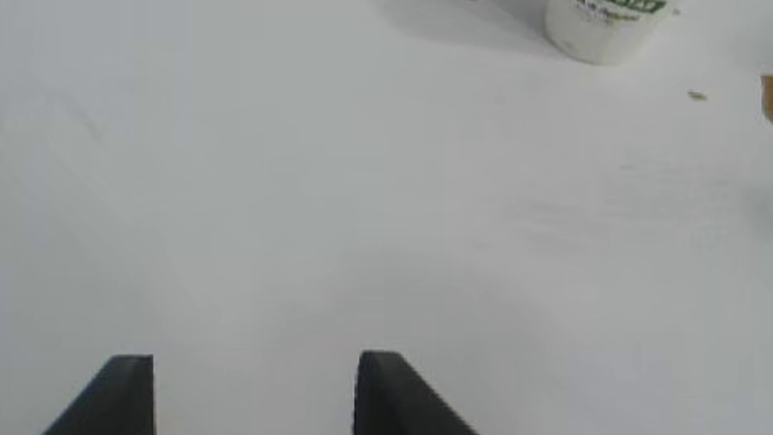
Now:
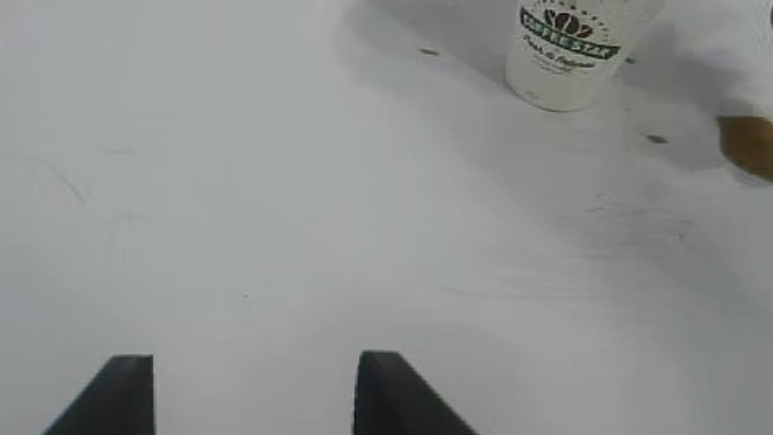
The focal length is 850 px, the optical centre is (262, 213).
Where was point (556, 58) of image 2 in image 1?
[598, 10]
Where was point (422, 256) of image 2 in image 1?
[448, 211]
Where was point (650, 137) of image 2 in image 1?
[689, 93]
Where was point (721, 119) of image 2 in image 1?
[765, 78]
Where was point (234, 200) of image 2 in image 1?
[260, 146]
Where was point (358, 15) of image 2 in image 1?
out of view
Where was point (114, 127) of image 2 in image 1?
[140, 67]
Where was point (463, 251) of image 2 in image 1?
[490, 207]
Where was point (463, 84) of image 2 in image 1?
[500, 32]
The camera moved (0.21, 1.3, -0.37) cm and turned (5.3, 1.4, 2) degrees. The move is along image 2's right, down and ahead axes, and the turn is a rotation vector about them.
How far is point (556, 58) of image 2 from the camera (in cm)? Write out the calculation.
Match in image 1: (598, 10)
Lens distortion: small
Without the rotation = (598, 10) rotated by (-5.3, -1.4, -2) degrees = (563, 82)
Disparity in y = 82 - 58 = 24 px
Pixels from centre = 82 - 213 = -131 px
Depth = (focal length * move down - pixels from centre * move ahead) / disparity = (850 * 1.3 - (-131) * (-0.37)) / 24 = (1105 - 48.47) / 24 = 1056.53 / 24 = 44.0 cm
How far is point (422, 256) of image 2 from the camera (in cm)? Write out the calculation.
Match in image 1: (448, 211)
Lens distortion: small
Without the rotation = (448, 211) rotated by (-5.3, -1.4, -2) degrees = (428, 283)
Disparity in y = 283 - 256 = 27 px
Pixels from centre = 283 - 213 = 70 px
Depth = (focal length * move down - pixels from centre * move ahead) / disparity = (850 * 1.3 - 70 * (-0.37)) / 27 = (1105 - (-25.9)) / 27 = 1130.9 / 27 = 41.9 cm
